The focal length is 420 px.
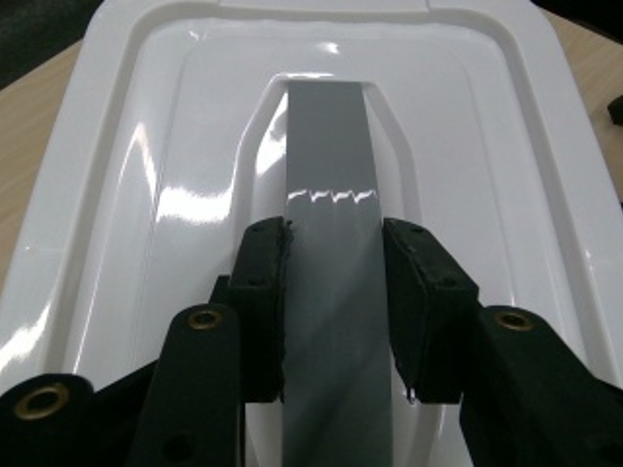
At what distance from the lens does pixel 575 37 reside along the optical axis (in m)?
0.386

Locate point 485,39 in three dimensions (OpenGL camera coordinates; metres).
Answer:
(0.063, 0.070, -0.154)

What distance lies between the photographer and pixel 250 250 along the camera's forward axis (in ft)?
0.286

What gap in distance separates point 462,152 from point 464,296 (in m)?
0.069

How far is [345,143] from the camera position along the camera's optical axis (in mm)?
116

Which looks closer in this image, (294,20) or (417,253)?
(417,253)

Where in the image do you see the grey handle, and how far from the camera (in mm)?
[331,195], 105 mm

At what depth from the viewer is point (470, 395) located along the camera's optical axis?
73mm

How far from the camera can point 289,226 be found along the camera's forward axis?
0.326 feet

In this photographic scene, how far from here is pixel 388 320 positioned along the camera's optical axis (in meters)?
0.094

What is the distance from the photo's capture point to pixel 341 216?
0.335 feet

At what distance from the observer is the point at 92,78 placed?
130 mm

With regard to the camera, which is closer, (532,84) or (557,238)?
(557,238)

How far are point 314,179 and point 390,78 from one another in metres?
0.059

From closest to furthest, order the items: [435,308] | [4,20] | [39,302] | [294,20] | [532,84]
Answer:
[435,308]
[39,302]
[532,84]
[294,20]
[4,20]

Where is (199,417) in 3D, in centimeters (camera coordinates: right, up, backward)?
(-1.3, -2.2, -5.0)

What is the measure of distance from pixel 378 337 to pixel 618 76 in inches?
15.79
